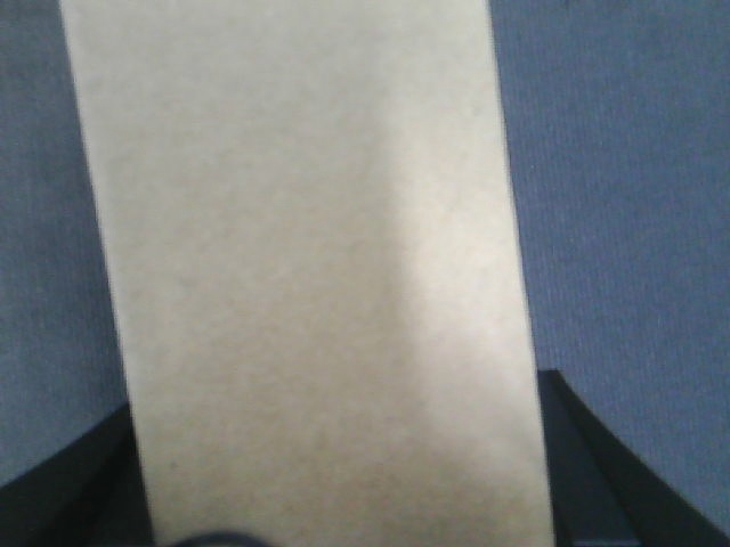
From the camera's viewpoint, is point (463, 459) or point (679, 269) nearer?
point (463, 459)

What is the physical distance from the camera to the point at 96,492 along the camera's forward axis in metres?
0.078

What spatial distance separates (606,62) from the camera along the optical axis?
0.790 ft

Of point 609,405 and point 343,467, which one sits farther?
point 609,405

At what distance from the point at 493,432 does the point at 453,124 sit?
0.045 metres

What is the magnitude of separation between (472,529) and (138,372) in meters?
0.053

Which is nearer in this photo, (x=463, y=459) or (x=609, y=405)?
(x=463, y=459)

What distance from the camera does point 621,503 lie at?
72mm

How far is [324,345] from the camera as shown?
81 millimetres

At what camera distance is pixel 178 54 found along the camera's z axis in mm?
80

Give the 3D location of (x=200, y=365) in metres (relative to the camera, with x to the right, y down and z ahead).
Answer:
(-0.021, 0.017, 0.081)

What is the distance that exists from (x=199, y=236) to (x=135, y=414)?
0.087 ft

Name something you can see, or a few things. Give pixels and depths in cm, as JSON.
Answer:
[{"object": "package", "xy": [309, 275], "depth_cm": 8.0}]

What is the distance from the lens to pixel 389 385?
8.1 cm

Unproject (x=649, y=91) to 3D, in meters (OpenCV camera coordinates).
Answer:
(0.128, -0.067, 0.240)

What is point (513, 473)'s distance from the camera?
8.1cm

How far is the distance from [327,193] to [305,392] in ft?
0.095

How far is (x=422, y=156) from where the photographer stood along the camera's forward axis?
0.082 metres
